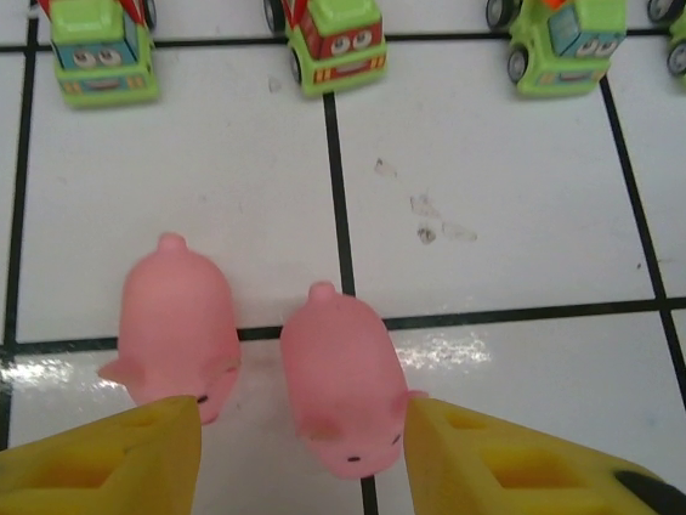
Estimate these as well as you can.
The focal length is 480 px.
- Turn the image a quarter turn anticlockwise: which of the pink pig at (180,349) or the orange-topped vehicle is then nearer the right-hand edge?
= the pink pig
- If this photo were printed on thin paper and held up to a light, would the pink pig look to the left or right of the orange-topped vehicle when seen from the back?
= right
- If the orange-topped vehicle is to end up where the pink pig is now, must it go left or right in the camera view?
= left
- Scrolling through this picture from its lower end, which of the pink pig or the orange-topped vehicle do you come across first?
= the pink pig
